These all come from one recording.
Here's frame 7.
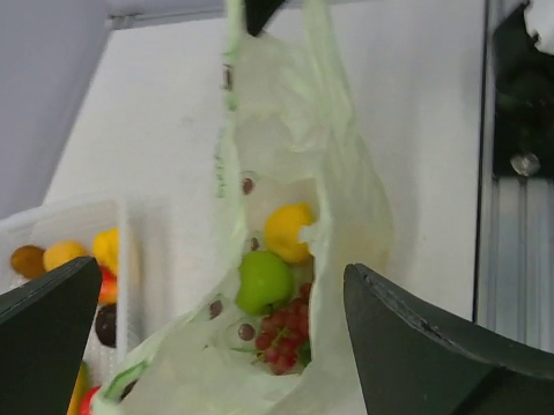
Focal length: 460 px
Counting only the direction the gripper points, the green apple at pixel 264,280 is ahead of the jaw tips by 20.8 centimetres.
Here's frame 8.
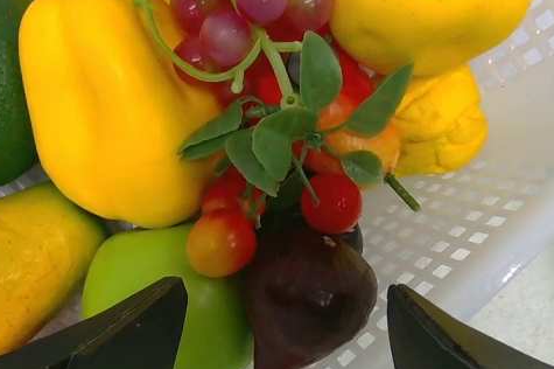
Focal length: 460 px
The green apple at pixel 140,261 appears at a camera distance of 17.6 centimetres.
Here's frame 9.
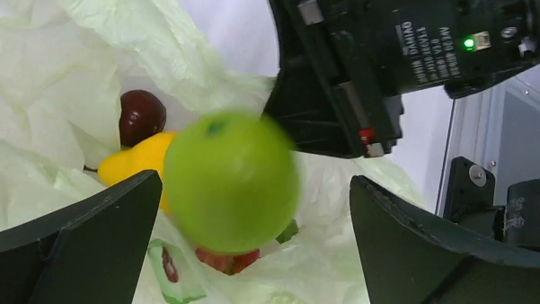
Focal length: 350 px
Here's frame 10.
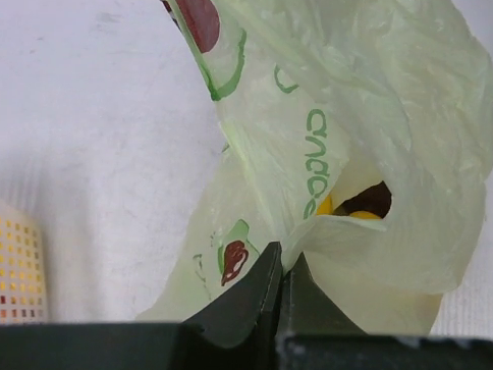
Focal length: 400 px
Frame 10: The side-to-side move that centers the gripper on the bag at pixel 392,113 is 4.0 centimetres right.
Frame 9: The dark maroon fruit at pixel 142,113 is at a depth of 31.7 centimetres.
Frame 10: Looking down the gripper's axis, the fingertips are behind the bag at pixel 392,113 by 4.4 centimetres.
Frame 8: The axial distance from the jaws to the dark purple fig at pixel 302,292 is 0.8 centimetres.
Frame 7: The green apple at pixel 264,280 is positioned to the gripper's right.
